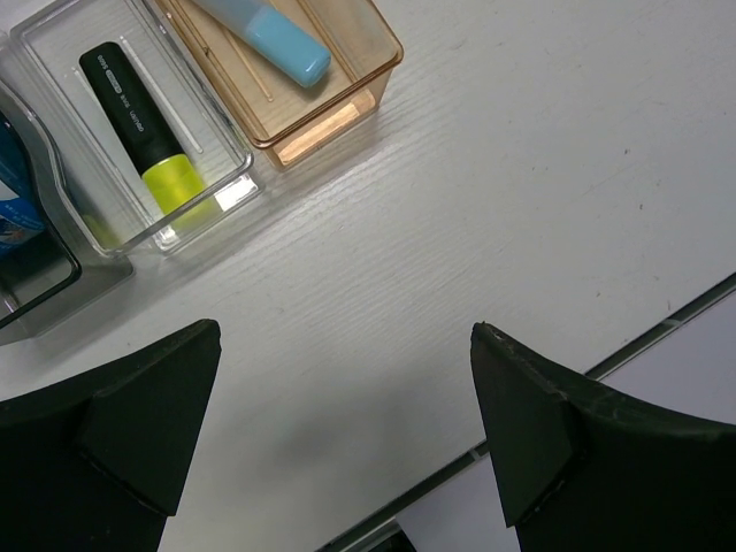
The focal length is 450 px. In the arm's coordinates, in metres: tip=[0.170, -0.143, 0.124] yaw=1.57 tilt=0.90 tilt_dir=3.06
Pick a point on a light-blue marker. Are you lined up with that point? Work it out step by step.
Light-blue marker: at (254, 22)
Where the gripper would land, going straight down: (334, 310)
Error right in the image: about -0.043 m
Error up in the image: about 0.157 m
Image right, in the arm's axes = (cos(yaw), sin(yaw)) = (cos(1.57), sin(1.57)) = (0.001, 1.000)
Image up, in the arm's axes = (-sin(yaw), cos(yaw)) = (-1.000, 0.001)
Move = error right * image right + error up * image up = -0.043 * (0.001, 1.000) + 0.157 * (-1.000, 0.001) = (-0.157, -0.043) m
New position = tip + move = (0.170, -0.143) + (-0.157, -0.043) = (0.013, -0.186) m
Distance to move = sqrt((-0.157)^2 + (-0.043)^2) = 0.163 m
Lined up (within 0.02 m)? 0.163 >= 0.02, so no
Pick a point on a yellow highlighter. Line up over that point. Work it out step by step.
Yellow highlighter: at (165, 167)
Where the gripper would land, going straight down: (334, 310)
Error right in the image: about -0.091 m
Error up in the image: about 0.079 m
Image right, in the arm's axes = (cos(yaw), sin(yaw)) = (cos(1.57), sin(1.57)) = (0.001, 1.000)
Image up, in the arm's axes = (-sin(yaw), cos(yaw)) = (-1.000, 0.001)
Move = error right * image right + error up * image up = -0.091 * (0.001, 1.000) + 0.079 * (-1.000, 0.001) = (-0.079, -0.091) m
New position = tip + move = (0.170, -0.143) + (-0.079, -0.091) = (0.091, -0.234) m
Distance to move = sqrt((-0.079)^2 + (-0.091)^2) = 0.121 m
Already lined up (within 0.02 m)? 0.121 >= 0.02, so no
